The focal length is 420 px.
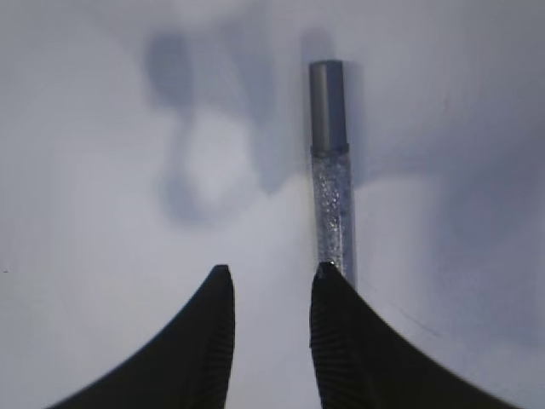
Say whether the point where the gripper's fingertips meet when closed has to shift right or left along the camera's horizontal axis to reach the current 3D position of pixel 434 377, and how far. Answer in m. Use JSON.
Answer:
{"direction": "right", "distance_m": 0.027}

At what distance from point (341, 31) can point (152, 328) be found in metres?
0.153

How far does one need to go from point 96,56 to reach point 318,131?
8.7cm

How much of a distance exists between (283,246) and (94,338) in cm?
10.4

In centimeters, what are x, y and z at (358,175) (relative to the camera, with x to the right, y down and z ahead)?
(3.3, -0.5, 16.5)

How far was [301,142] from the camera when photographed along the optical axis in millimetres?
161

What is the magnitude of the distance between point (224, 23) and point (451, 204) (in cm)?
11.0

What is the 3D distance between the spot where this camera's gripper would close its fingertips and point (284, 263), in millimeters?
59

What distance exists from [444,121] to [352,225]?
53mm

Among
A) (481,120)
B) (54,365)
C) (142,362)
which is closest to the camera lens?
(142,362)

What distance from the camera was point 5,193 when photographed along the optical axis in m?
0.178

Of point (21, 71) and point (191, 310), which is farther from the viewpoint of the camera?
point (21, 71)

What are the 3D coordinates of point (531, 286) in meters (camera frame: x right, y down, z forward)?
(0.107, 0.041, 0.176)

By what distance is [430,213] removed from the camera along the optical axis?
168mm

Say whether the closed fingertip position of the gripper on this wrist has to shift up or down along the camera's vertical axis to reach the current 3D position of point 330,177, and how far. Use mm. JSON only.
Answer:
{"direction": "up", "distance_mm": 29}

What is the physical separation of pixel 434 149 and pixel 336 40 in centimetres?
5.5

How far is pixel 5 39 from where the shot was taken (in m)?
0.157

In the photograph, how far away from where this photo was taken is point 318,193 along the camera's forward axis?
0.516 feet

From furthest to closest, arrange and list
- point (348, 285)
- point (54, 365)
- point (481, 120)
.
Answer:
point (54, 365), point (481, 120), point (348, 285)

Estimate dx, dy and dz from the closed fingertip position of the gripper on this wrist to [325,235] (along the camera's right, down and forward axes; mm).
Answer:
(21, -7, 41)

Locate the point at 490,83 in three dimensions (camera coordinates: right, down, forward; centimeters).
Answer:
(7.7, -3.7, 15.0)

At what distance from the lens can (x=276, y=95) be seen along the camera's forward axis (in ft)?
0.513

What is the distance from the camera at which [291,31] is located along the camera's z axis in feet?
0.489

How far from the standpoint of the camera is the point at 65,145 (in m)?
0.169

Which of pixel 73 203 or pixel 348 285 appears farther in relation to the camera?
pixel 73 203

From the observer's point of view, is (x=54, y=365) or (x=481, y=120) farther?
(x=54, y=365)

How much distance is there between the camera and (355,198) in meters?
0.168
